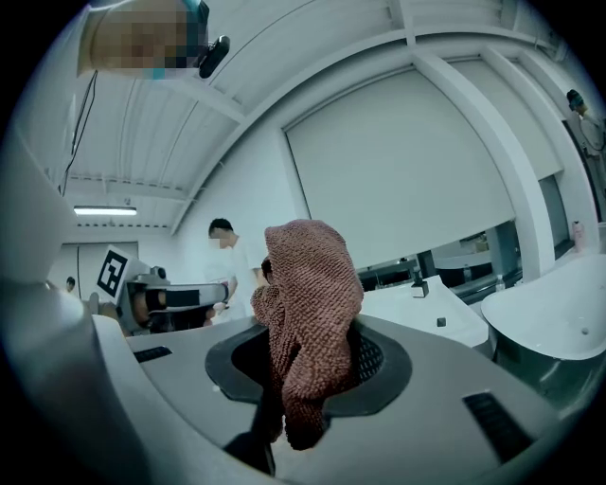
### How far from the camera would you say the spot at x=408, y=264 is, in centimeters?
Depth: 121.2 centimeters.

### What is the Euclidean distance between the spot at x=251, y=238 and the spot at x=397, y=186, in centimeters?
approx 130.4 centimeters

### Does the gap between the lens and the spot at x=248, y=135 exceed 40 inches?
yes

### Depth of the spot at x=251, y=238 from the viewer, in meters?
About 1.346 meters.

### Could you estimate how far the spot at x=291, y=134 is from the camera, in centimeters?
Close to 127.8 centimeters.

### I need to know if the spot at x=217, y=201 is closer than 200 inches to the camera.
yes

